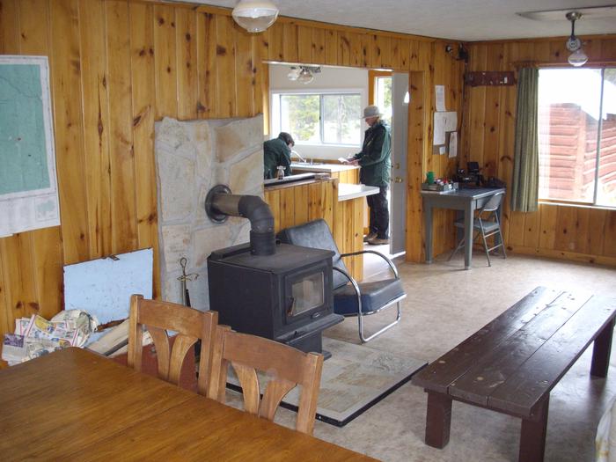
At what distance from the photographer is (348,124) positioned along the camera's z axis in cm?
905

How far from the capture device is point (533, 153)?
649cm

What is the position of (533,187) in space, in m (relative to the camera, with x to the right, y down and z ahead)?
(2.23, -0.43, 6.54)

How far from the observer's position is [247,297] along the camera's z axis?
362cm

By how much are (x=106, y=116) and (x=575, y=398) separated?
2918 mm

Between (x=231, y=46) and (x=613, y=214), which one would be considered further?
(x=613, y=214)

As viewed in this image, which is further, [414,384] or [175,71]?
[175,71]

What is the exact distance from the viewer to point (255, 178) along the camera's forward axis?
430cm

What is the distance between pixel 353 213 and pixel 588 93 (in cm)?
265

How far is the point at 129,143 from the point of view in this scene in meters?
3.53

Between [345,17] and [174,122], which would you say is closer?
[174,122]

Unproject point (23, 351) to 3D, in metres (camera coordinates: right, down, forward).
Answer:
(-1.28, 0.54, 2.98)

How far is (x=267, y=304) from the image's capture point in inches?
139

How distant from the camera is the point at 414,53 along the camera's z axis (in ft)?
19.3

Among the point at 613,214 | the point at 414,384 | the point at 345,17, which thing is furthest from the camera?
the point at 613,214

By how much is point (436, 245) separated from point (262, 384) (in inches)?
138

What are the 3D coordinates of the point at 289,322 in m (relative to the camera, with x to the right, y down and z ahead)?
(-0.10, 0.50, 3.63)

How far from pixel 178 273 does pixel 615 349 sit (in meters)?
2.84

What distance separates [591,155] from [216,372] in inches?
211

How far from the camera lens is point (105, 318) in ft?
11.1

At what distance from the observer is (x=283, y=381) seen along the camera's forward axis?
6.21 ft

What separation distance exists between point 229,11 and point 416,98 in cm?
272

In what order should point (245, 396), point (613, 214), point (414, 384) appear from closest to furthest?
point (245, 396), point (414, 384), point (613, 214)
